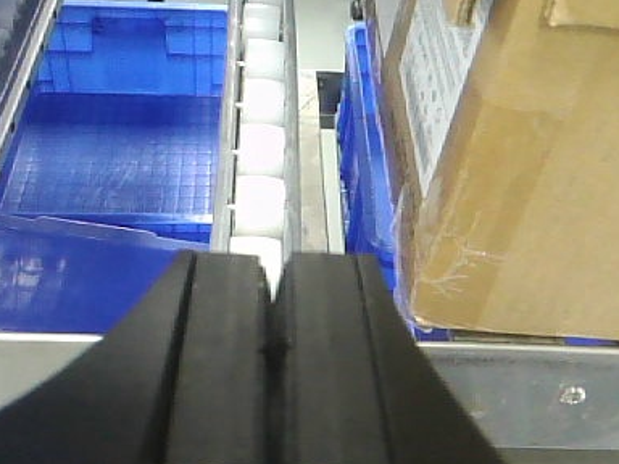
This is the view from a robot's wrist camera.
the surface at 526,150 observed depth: 24 cm.
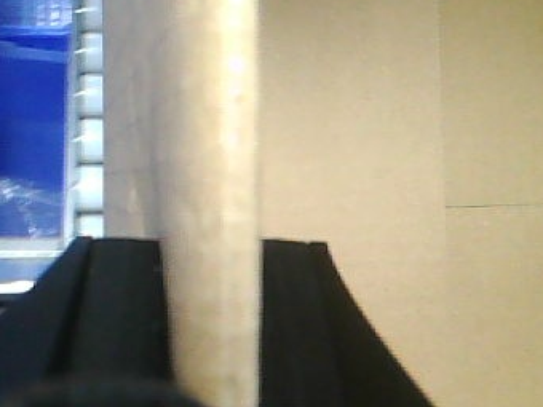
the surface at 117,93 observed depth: 15 cm.
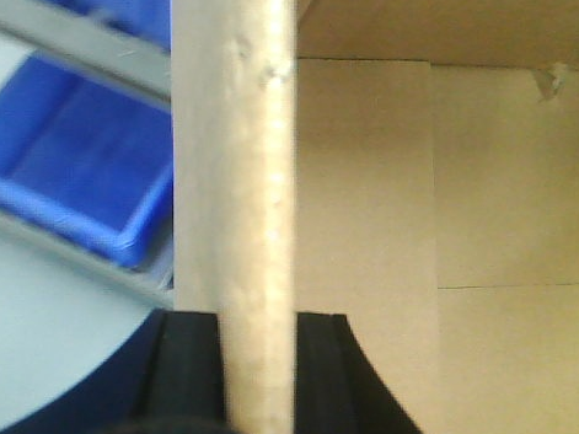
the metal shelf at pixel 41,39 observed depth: 71 cm.
